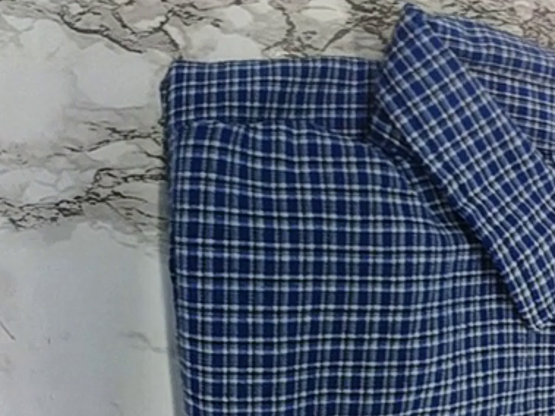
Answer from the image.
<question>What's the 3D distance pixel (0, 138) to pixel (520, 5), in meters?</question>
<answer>I'd say 0.235 m.</answer>
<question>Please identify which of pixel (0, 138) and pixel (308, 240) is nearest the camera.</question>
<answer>Should be pixel (308, 240).</answer>
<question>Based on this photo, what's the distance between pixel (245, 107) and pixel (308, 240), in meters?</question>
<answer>~0.051 m</answer>
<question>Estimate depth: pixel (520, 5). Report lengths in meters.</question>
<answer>Somewhere near 0.208 m.</answer>
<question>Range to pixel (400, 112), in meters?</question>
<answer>Pixel (400, 112) sits about 0.159 m away.</answer>
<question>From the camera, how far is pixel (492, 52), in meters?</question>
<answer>0.162 m or so.</answer>
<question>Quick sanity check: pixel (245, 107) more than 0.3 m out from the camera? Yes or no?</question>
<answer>no</answer>
